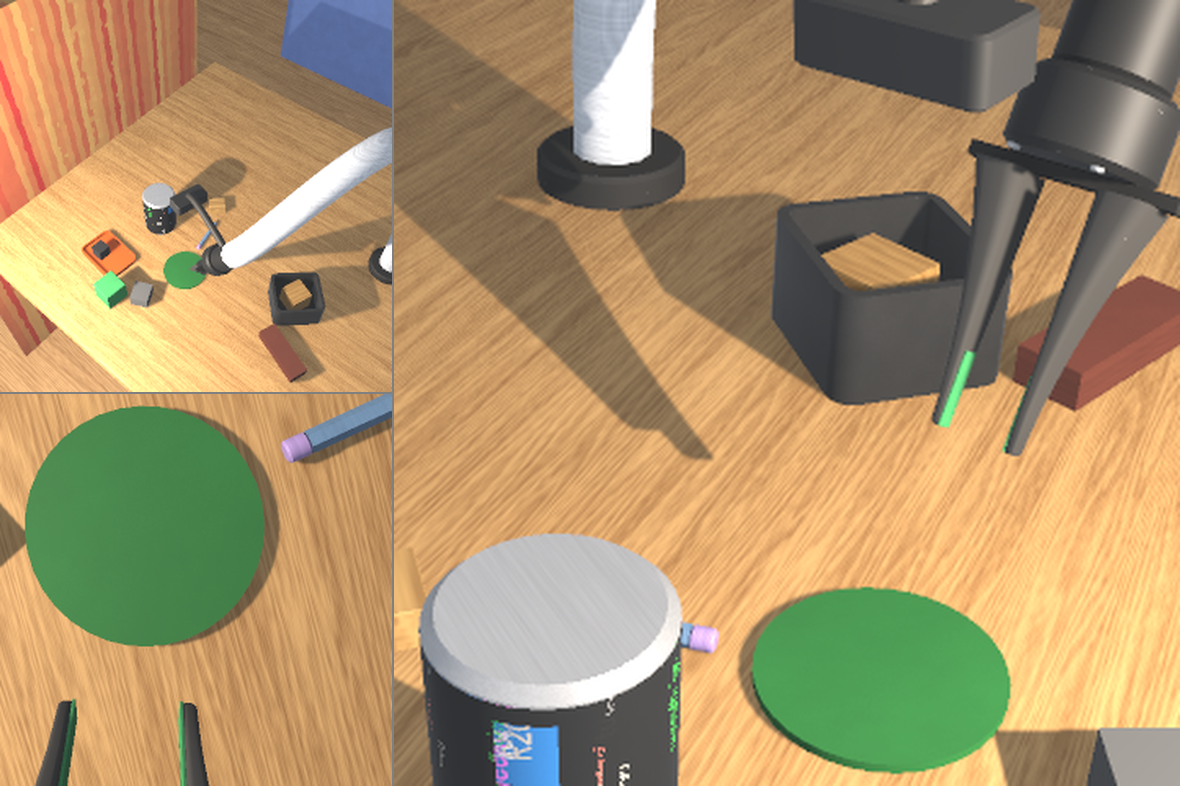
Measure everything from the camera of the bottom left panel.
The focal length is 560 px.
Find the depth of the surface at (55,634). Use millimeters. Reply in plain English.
The depth of the surface at (55,634) is 232mm.
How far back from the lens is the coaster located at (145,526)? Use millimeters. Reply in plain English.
The coaster located at (145,526) sits 225mm from the camera.
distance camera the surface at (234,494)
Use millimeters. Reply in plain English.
Looking through the camera, the surface at (234,494) is about 225mm away.
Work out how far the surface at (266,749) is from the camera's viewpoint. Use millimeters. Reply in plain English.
Seen from the camera, the surface at (266,749) lies at a depth of 240mm.
